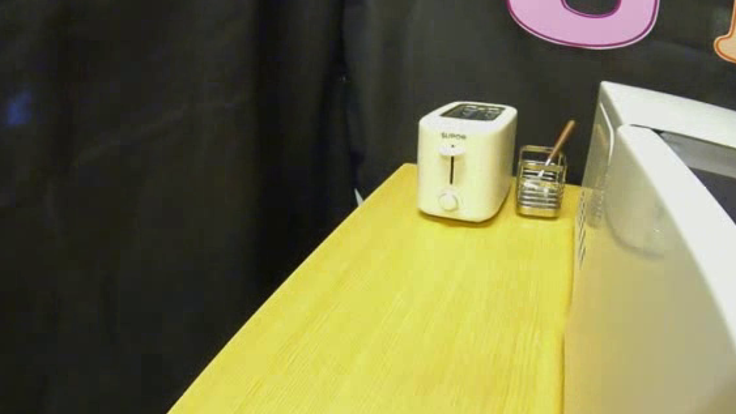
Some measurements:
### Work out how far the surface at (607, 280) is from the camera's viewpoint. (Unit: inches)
9 in.

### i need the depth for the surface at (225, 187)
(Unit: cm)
57 cm.

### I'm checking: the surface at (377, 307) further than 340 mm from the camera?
Yes.

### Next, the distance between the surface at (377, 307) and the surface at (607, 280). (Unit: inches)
10 in.

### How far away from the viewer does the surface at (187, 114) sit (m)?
0.50 m.

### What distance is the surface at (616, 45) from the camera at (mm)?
591 mm.

